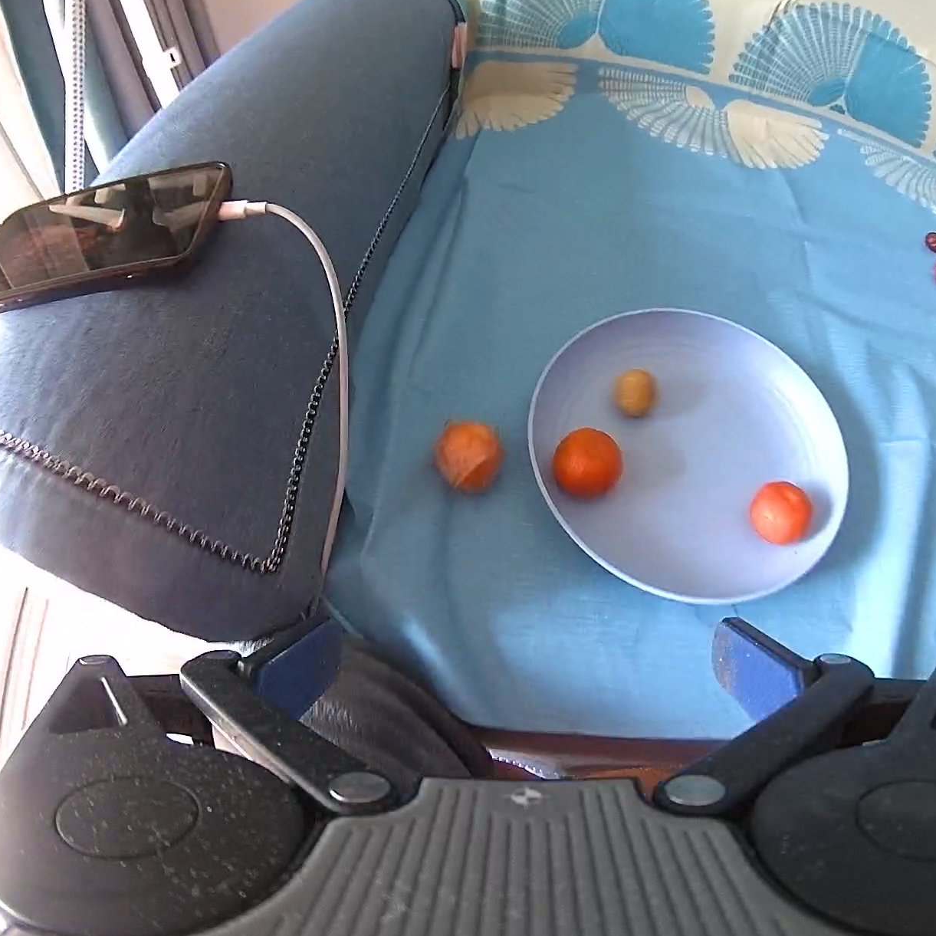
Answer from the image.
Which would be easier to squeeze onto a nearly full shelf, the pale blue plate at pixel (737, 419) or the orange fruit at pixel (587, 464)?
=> The orange fruit.
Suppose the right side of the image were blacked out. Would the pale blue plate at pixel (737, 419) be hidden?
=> Yes.
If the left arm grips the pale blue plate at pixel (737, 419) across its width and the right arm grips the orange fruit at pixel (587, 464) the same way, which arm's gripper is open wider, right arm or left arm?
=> Left arm.
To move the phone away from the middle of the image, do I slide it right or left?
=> Left.
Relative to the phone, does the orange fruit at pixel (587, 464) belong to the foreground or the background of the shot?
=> The background.
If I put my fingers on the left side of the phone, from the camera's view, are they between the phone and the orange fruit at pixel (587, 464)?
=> No.
